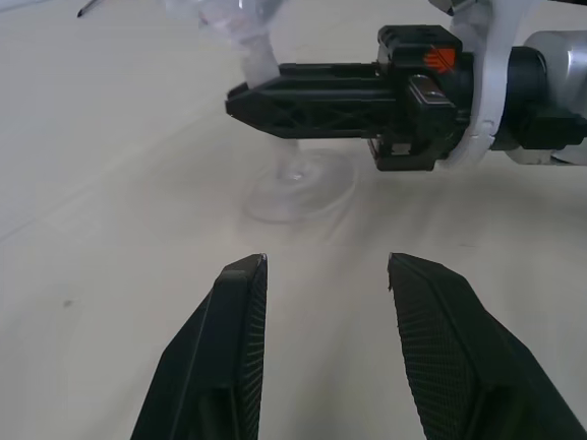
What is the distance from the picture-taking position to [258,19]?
147 mm

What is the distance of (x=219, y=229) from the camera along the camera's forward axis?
234 millimetres

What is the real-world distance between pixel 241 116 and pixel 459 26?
97mm

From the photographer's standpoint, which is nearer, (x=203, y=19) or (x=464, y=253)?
(x=203, y=19)

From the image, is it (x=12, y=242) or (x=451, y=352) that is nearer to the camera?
(x=451, y=352)

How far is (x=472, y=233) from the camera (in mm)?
231

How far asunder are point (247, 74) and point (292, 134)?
0.030 metres

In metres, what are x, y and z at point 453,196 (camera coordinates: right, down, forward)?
(0.101, -0.015, 0.251)

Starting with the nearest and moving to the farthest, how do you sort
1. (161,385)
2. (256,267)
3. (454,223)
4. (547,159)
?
(161,385) → (256,267) → (547,159) → (454,223)

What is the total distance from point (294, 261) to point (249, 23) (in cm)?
11.9

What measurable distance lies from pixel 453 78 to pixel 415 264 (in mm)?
105

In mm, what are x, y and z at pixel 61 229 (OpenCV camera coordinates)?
(-138, 5, 236)

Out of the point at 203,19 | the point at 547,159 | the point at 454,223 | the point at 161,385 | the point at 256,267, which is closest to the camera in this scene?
the point at 161,385

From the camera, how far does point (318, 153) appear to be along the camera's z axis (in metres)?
0.281

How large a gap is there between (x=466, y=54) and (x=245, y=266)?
0.133 meters

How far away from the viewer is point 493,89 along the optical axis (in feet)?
0.513

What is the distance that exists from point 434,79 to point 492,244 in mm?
110

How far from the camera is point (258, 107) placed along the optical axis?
0.542ft

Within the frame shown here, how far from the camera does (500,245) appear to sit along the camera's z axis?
0.223m

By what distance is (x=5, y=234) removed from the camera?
233 millimetres

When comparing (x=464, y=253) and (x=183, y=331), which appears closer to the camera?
(x=183, y=331)

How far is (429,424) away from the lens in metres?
0.075

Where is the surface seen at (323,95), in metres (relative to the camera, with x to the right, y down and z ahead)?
(0.012, -0.051, 0.163)
